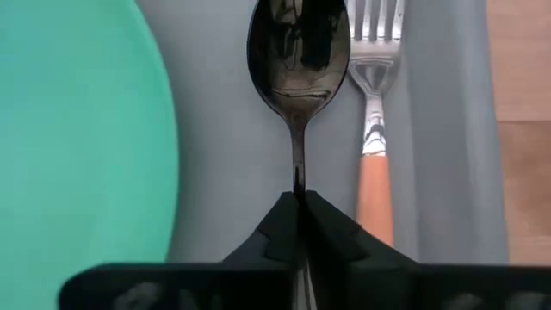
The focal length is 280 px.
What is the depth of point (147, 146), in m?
0.11
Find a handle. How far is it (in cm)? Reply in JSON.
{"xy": [374, 216], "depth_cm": 10.7}
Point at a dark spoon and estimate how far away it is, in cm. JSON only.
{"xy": [299, 34], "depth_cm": 10.3}
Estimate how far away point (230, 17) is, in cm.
12.9
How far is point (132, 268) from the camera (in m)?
0.03
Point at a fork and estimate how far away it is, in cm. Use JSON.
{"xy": [375, 15], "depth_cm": 12.1}
